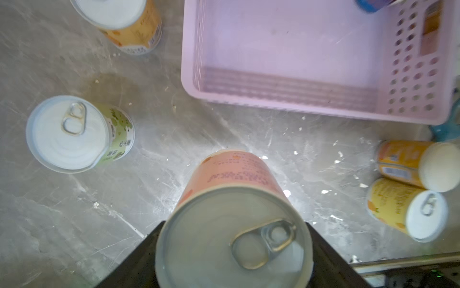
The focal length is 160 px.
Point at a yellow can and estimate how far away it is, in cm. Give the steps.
Location: (411, 208)
Opposite edges: (401, 231), (412, 186)
Apparent size = √((412 − 401)² + (231 − 186)²) = 46 px
Actual size ≈ 6.7 cm
Distance = focal length × actual size / apparent size = 160 × 6.7 / 46 = 23.3 cm
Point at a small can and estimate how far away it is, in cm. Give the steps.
Location: (79, 134)
Opposite edges: (70, 173), (88, 101)
Apparent size = √((88 − 70)² + (173 − 101)²) = 74 px
Actual size ≈ 7.4 cm
Distance = focal length × actual size / apparent size = 160 × 7.4 / 74 = 16.0 cm
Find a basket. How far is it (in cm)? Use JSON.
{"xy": [312, 56], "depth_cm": 26.4}
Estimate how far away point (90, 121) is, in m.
0.169
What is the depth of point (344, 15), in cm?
26.8
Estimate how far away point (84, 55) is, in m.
0.217
